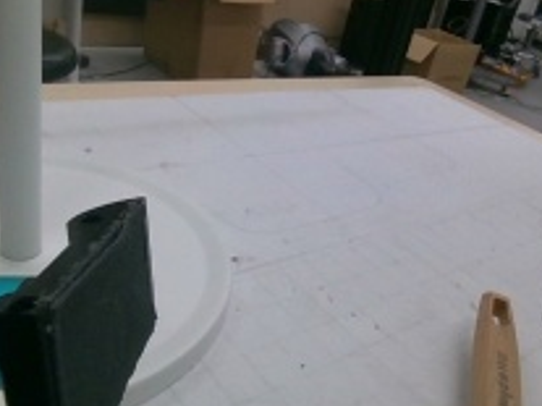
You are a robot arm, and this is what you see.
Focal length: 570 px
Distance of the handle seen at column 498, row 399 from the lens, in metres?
0.24 m
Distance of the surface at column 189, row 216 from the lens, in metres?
0.34 m
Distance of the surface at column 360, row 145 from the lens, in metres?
0.53 m
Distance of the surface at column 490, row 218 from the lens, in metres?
0.45 m
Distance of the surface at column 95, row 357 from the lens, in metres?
0.08 m
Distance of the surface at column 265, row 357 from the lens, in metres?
0.27 m
